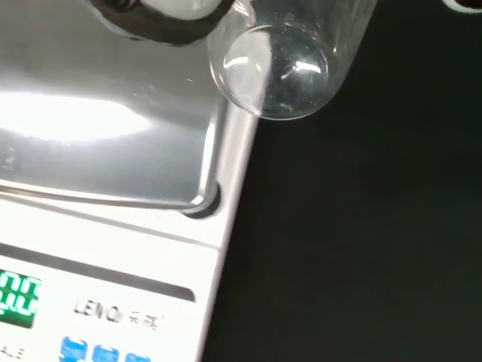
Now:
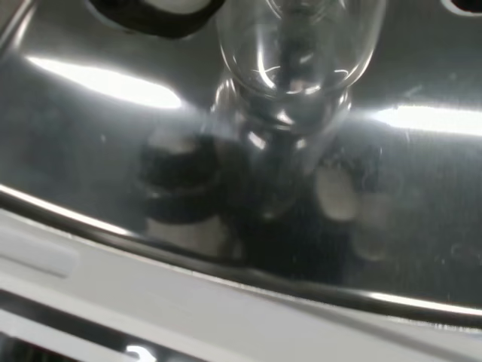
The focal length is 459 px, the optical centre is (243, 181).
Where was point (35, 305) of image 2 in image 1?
out of view
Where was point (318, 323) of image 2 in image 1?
[104, 225]
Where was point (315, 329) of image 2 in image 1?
[101, 229]
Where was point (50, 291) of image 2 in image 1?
out of view
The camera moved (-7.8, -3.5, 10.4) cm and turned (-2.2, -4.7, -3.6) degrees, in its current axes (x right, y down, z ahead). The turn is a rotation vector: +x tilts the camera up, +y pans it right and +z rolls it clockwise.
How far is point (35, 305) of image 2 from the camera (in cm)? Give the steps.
Same point in image 1: out of view, so can't triangulate
Estimated depth ≈ 14.7 cm
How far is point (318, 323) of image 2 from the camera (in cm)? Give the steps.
Same point in image 1: (104, 225)
Lens distortion: small
With the camera's turn undone = (104, 225) rotated by (2.2, 4.7, 3.6) degrees = (143, 199)
Shift in x = 143 − 318 = -175 px
Pixels from centre = 143 − 243 = -100 px
Depth = (focal length × move right − pixels from centre × move ahead) / shift = (459 × (-7.8) − (-100) × 10.4) / (-175) = (-3580.2 − (-1040)) / (-175) = -2540.2 / (-175) = 14.5 cm
